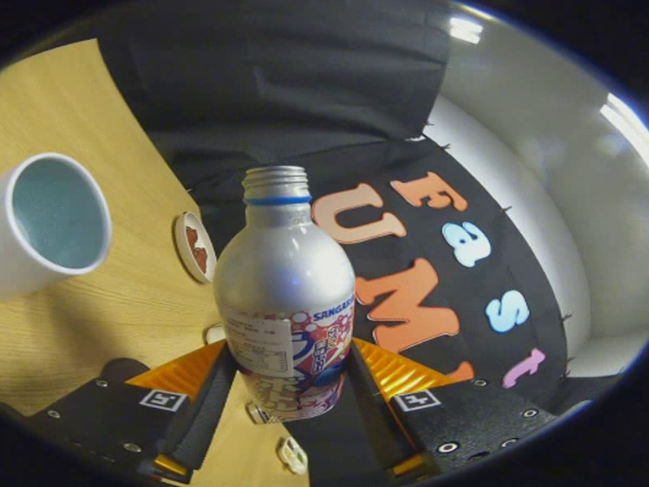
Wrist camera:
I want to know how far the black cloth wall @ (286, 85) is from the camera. 71.6 centimetres
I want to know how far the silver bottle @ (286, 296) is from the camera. 9.7 centimetres
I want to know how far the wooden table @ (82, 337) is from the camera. 14.3 centimetres
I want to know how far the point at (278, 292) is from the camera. 9.7 centimetres
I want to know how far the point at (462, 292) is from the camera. 87.6 centimetres
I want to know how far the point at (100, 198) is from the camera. 11.3 centimetres
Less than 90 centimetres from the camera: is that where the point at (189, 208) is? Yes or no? Yes
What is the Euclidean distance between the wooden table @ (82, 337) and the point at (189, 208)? 63.6 centimetres
